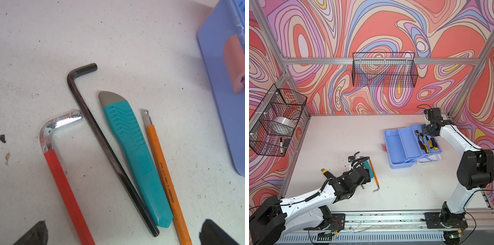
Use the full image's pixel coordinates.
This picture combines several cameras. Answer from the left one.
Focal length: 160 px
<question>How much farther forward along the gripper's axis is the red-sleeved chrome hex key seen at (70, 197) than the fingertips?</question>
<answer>5.1 cm</answer>
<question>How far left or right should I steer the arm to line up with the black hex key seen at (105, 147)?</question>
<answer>Left 1.7 cm</answer>
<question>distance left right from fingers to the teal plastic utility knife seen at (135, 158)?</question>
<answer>Right 1.6 cm</answer>
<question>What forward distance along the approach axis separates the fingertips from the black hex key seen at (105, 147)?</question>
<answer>9.4 cm</answer>
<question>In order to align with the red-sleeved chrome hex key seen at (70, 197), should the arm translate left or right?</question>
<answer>Left</answer>
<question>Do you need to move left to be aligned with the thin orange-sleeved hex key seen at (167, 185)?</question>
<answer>No</answer>
